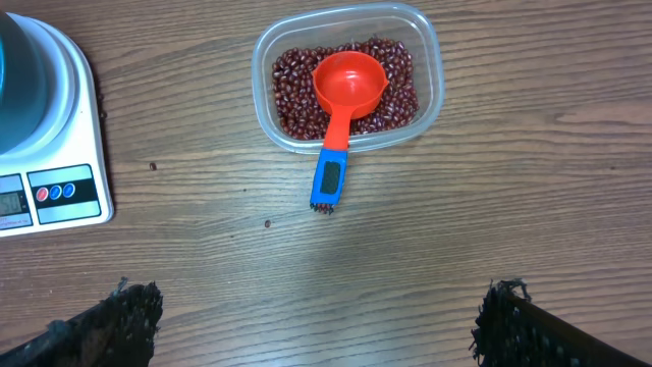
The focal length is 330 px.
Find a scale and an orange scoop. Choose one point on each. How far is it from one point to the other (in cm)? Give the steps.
Scale: pixel (55, 197), depth ≈ 34.0 cm
Orange scoop: pixel (349, 77), depth ≈ 31.6 cm
Gap in the image plane ≈ 32.4 cm
Depth gap = 34.0 - 31.6 = 2.4 cm
Distance = √(gap in the image plane² + depth gap²) = √(32.4² + 2.4²) = 32.5 cm
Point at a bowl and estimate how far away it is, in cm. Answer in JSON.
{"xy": [329, 27], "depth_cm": 28.9}
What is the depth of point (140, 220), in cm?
35.6
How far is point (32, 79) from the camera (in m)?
0.285
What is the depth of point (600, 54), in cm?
34.5
